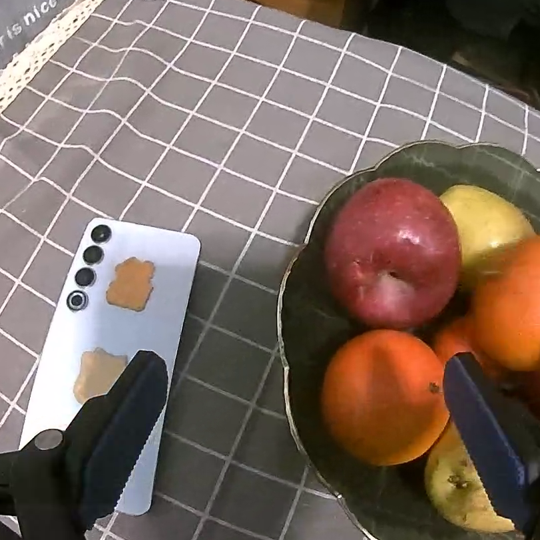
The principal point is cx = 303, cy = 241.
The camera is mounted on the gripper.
<question>Estimate the offset from the camera to the white phone in millimeters, expressed along x right, y down, z forward.</question>
<answer>(-93, 39, 204)</answer>
<question>Along the camera axes (x right, y down, z forward), how far is the red apple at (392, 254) from the camera in each direction? Give signed values in millimeters.</question>
<answer>(40, 4, 177)</answer>
